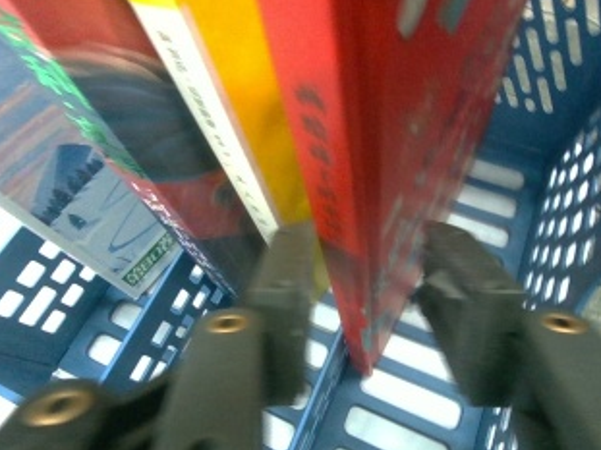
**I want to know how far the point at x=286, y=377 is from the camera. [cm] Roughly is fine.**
8 cm

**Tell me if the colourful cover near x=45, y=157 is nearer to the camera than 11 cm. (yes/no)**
No

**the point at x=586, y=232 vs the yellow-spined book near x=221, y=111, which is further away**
The point at x=586, y=232

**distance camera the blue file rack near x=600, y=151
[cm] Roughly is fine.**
19 cm

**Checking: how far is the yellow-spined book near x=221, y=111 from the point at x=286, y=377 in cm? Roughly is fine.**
7 cm

